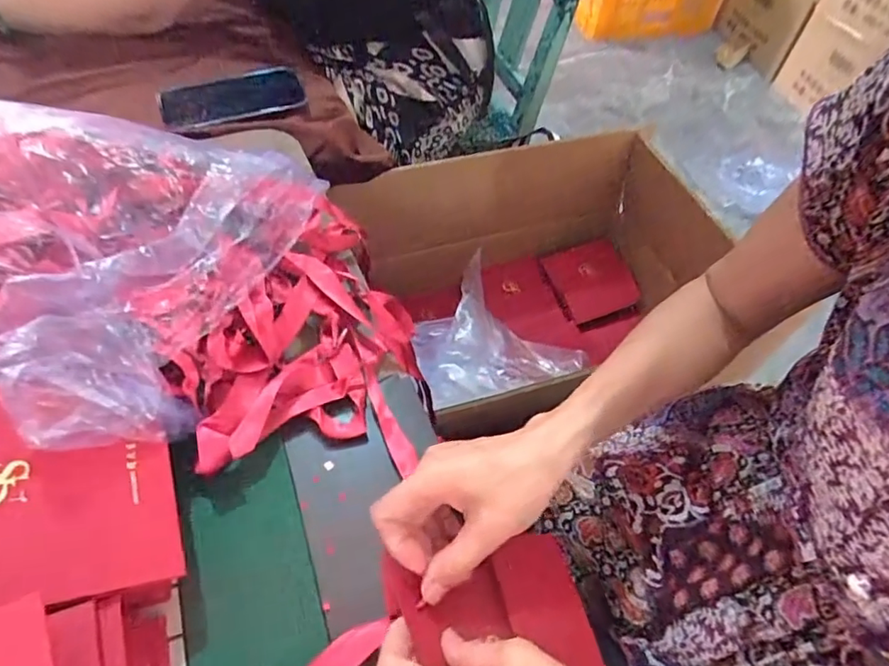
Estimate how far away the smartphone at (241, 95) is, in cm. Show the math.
Edges: (160, 114), (302, 85)
True size across the line of sight ≈ 17.0 cm
Size in the image = √((302 - 160)² + (114 - 85)²) = 145 px
Focal length ≈ 540 px
Distance = focal length · true size / size in the image = 540 · 17.0 / 145 = 63.3 cm
